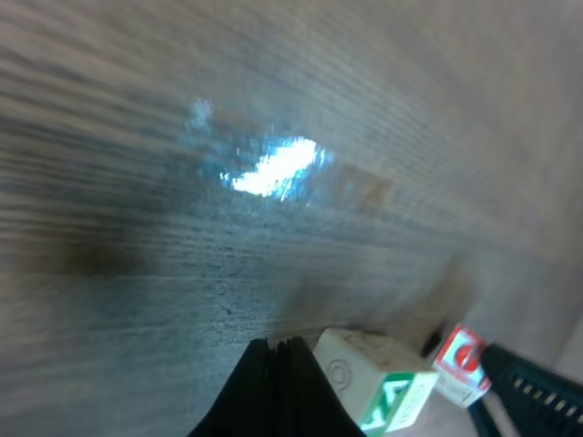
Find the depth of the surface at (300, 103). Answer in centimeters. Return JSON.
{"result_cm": 10.9}
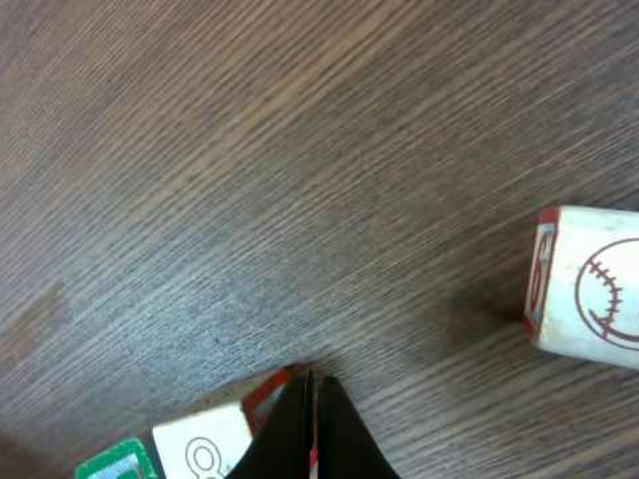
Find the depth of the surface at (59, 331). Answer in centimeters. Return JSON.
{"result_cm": 16.7}
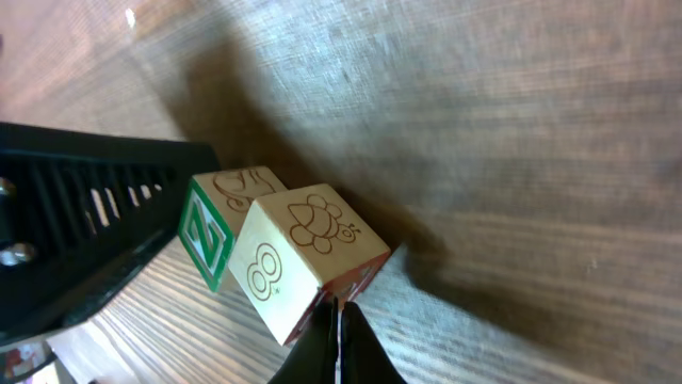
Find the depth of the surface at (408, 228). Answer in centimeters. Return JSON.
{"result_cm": 9.8}
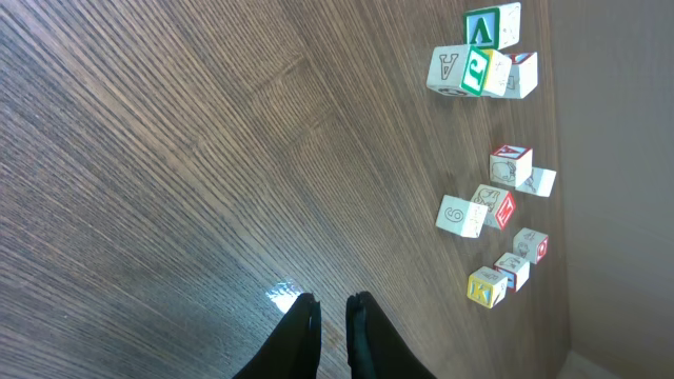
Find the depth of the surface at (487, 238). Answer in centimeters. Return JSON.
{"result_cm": 38.3}
